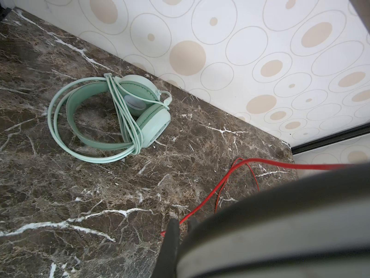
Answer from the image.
distance camera the mint green headphones seen at (152, 125) The camera is 313 mm from the mint green headphones seen at (152, 125).
Give me the range from the camera to the spot at (223, 60). Roughly 446 mm.
How far is the spot at (7, 20) from where the picture was taken? It's about 319 mm away.
Camera-to-spot at (116, 91) range? It's roughly 311 mm from the lens.
Okay, the spot at (336, 32) versus the spot at (38, 79): which one's closer to the camera? The spot at (38, 79).
Checking: how far is the spot at (113, 40) from my camera right now? Approximately 405 mm.
Depth to the spot at (70, 26), please. That's 376 mm.
The mint green headphones seen at (152, 125) and the spot at (223, 60): distance? Roughly 289 mm.
